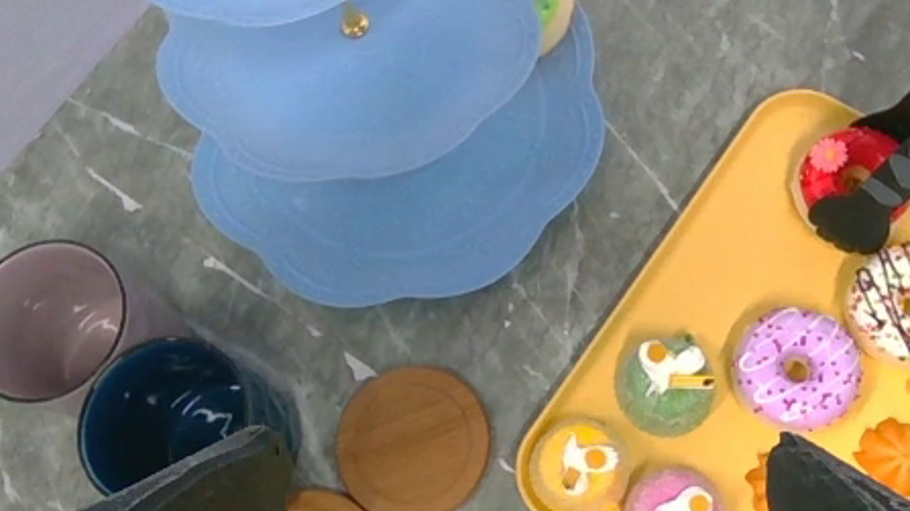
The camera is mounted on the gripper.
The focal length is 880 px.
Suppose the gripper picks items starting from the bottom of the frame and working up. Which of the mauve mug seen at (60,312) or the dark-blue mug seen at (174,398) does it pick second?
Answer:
the mauve mug
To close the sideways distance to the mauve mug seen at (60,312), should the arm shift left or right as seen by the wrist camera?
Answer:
left
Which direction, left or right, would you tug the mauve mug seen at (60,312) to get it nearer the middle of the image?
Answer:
right
